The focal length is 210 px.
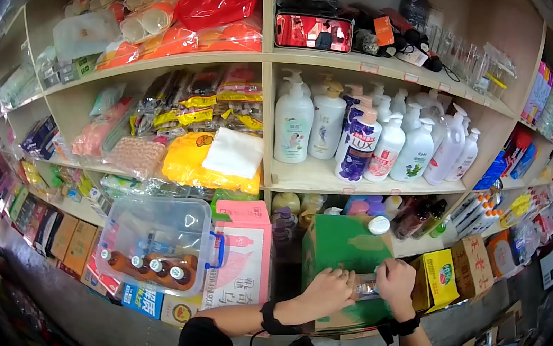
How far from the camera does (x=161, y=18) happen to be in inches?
11.48

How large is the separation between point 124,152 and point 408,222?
1177mm

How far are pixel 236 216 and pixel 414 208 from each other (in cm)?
75.3

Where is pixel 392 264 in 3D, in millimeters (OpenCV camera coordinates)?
(244, 199, 376)

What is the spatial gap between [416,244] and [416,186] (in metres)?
0.520

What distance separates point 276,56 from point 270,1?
0.336 feet

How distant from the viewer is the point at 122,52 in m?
0.348

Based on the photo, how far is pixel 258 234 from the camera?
1.854 feet

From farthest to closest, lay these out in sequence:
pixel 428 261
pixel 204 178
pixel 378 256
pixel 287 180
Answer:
pixel 428 261 > pixel 287 180 > pixel 204 178 > pixel 378 256

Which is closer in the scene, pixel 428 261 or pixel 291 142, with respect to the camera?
pixel 291 142

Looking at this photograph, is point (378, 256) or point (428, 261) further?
point (428, 261)

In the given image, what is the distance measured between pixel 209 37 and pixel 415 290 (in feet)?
3.933

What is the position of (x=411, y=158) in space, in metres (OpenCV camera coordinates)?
(0.407, -0.037, 0.550)

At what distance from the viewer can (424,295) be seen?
67.2 cm

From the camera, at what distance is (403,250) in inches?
36.41

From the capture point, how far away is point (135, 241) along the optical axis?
69.5 centimetres

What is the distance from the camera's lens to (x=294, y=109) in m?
0.535

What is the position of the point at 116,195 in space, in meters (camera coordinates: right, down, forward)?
(-0.670, 0.110, 0.708)

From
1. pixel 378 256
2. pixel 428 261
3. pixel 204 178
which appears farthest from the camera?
pixel 428 261

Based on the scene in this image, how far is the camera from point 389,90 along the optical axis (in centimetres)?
62.4

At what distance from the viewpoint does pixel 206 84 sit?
0.591 metres

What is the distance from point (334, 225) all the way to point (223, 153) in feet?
1.193
